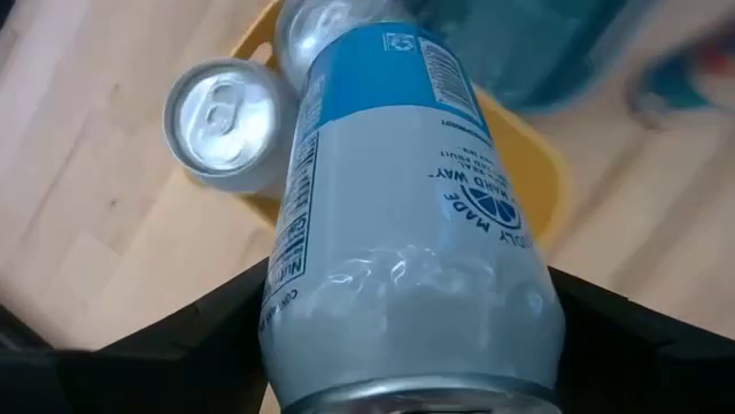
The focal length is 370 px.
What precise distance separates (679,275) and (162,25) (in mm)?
440

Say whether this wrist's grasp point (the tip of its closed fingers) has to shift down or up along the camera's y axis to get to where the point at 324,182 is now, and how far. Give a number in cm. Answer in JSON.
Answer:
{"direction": "up", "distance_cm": 2.5}

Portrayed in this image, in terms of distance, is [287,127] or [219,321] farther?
[287,127]

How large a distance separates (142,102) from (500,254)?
1.131 ft

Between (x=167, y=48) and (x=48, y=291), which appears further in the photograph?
(x=48, y=291)

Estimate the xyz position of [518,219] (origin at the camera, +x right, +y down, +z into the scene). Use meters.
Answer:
(0.032, 0.002, 0.079)

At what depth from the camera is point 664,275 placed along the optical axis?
257 millimetres

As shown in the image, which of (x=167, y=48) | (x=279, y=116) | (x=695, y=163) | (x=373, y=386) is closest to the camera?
(x=373, y=386)

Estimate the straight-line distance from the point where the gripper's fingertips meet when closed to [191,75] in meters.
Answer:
0.143

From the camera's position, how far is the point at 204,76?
0.174m

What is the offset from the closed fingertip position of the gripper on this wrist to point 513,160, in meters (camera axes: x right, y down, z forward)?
(0.067, -0.046, 0.090)

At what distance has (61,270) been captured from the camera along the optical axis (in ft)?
1.110

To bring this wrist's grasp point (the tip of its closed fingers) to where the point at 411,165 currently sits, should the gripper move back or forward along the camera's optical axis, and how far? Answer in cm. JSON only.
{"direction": "back", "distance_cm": 3.1}

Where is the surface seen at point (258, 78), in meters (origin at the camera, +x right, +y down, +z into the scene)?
(-0.052, -0.062, 0.173)

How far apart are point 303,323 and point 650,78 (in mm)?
298

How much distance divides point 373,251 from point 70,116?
15.14 inches

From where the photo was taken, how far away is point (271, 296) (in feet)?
0.241

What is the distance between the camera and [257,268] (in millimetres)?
95

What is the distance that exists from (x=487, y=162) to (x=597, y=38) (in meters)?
0.240

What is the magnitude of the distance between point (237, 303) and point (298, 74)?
0.125m

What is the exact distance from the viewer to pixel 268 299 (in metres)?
0.074

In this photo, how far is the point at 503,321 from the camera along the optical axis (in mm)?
62

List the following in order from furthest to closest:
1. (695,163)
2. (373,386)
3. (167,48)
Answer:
1. (167,48)
2. (695,163)
3. (373,386)

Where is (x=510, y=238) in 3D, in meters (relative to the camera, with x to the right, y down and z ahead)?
(0.027, 0.005, 0.073)

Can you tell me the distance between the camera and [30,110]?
1.095 ft

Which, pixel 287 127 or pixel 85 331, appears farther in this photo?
pixel 85 331

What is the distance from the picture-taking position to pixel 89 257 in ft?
1.092
